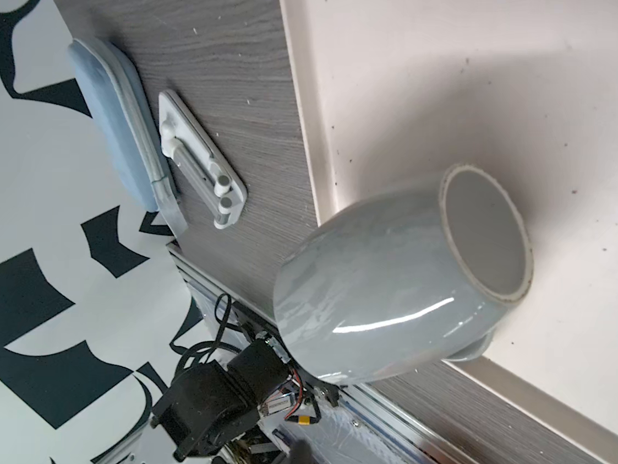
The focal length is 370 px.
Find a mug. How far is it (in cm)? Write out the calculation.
Position in the image: (396, 288)
Opposite edges: (372, 197), (432, 361)
Size in the image = √((432 - 372)² + (361 - 197)²) = 175 px
Physical size ≈ 6.5 cm
Distance = focal length × physical size / size in the image = 370 × 6.5 / 175 = 13.7 cm
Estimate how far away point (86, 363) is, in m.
0.61
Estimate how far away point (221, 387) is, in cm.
40.5
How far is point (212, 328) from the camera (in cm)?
73.4
